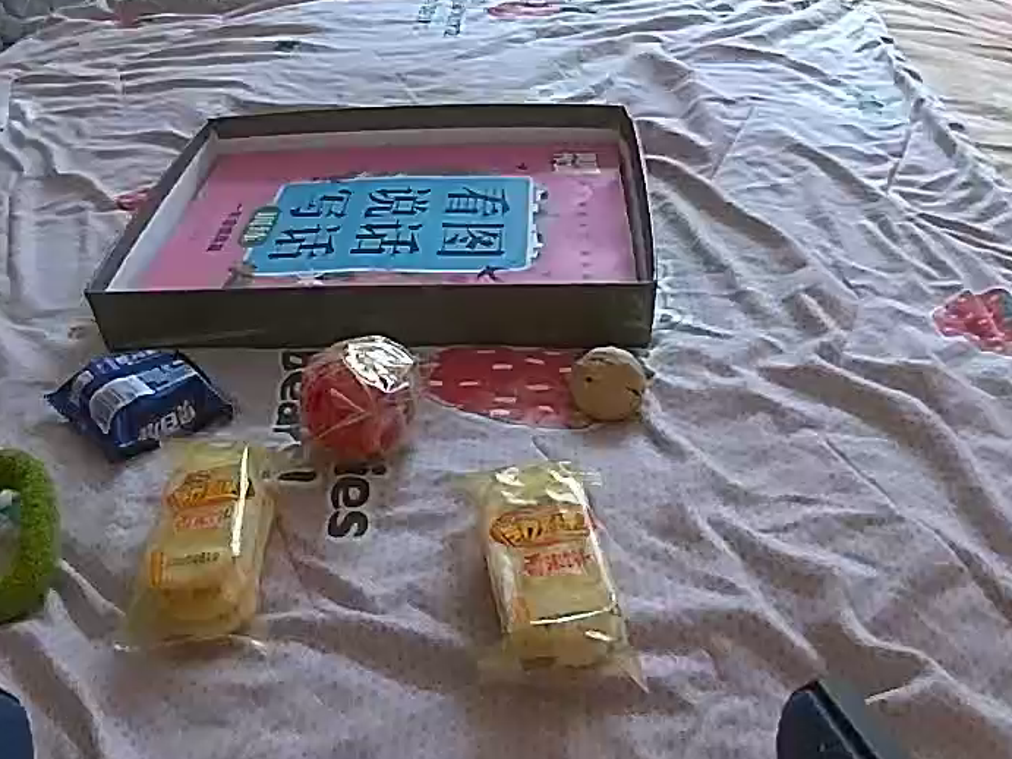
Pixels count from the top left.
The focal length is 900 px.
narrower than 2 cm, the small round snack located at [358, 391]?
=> no
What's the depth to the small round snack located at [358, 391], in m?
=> 0.357 m
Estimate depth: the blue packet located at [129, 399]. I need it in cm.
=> 40.5 cm
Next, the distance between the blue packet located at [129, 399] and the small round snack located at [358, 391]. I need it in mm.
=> 120 mm
